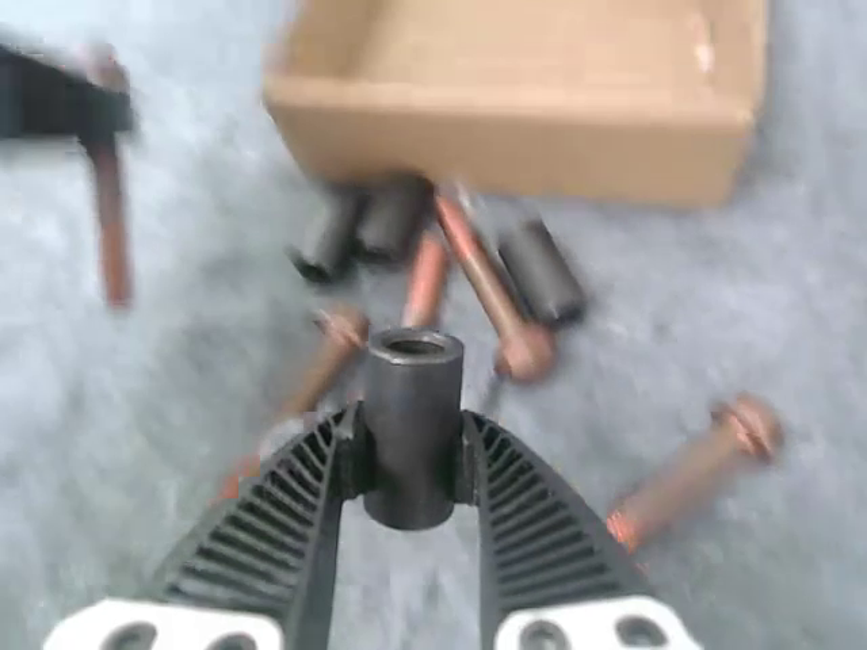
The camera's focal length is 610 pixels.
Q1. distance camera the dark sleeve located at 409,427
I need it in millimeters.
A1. 114 mm

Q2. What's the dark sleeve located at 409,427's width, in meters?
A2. 0.018 m

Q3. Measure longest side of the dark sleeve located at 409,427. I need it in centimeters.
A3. 3.9 cm

